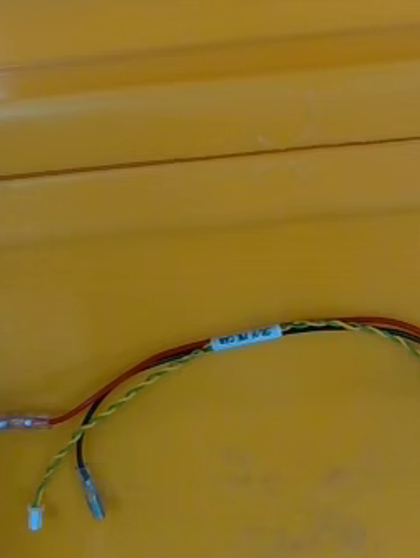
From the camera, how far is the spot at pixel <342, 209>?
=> 13.8 centimeters
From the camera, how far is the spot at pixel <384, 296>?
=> 21.1 centimeters
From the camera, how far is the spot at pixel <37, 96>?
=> 13.9 centimeters
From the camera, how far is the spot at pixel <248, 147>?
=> 13.4 centimeters
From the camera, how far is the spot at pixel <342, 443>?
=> 23.2 centimeters
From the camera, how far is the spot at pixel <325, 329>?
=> 21.5 centimeters
